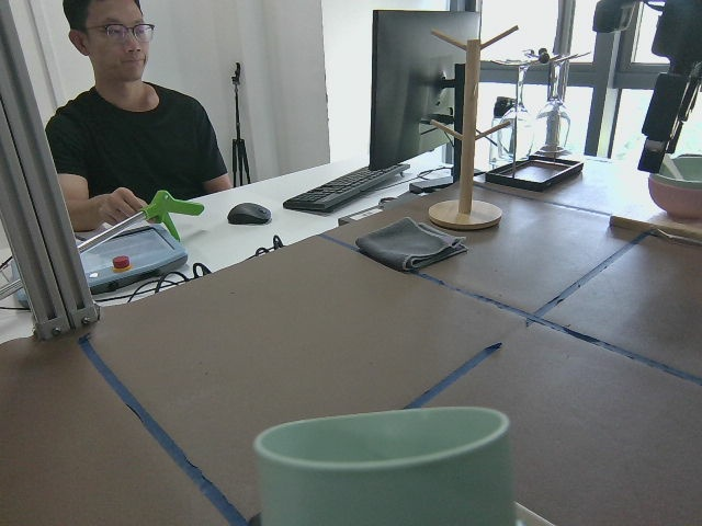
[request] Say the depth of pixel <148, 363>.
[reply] 547 mm
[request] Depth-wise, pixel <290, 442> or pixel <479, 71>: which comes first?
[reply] Pixel <290, 442>
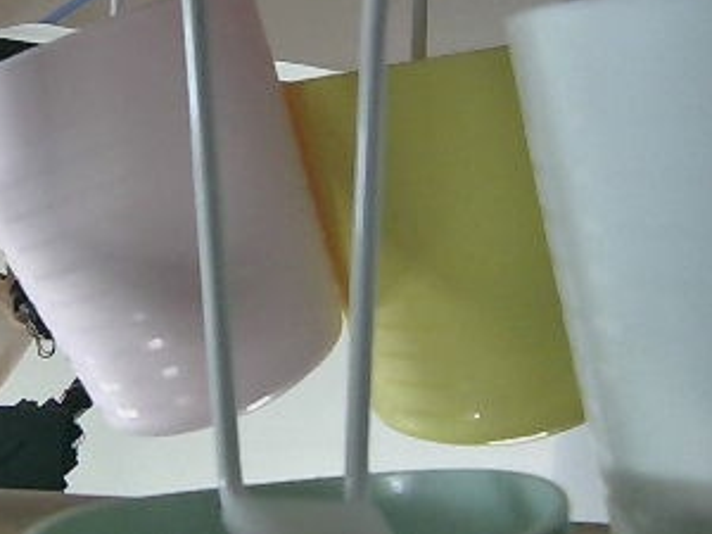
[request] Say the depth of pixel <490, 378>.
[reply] 225 mm
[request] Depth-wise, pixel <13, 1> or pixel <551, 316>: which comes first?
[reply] Pixel <551, 316>
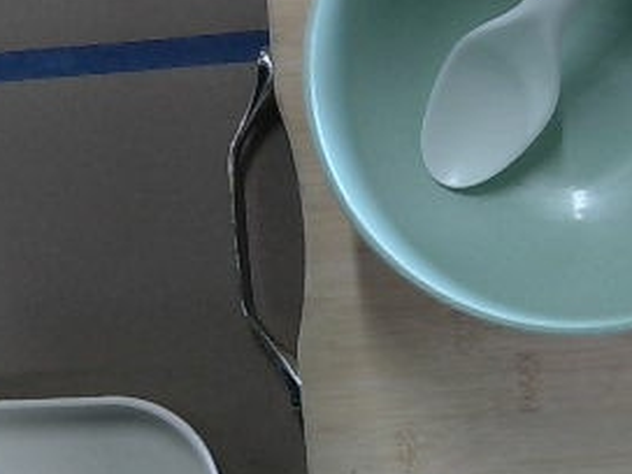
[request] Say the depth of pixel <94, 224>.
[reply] 369 mm
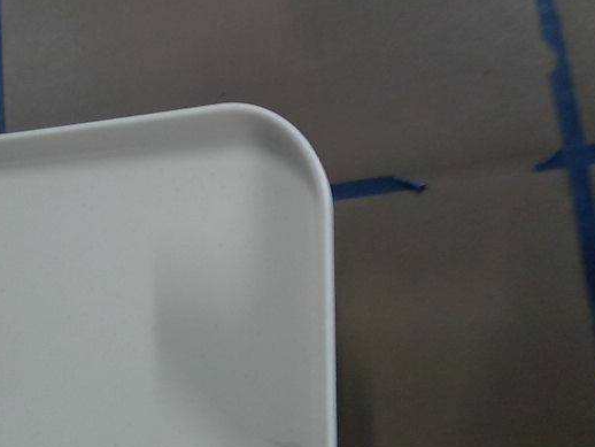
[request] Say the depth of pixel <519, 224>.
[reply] 274 mm
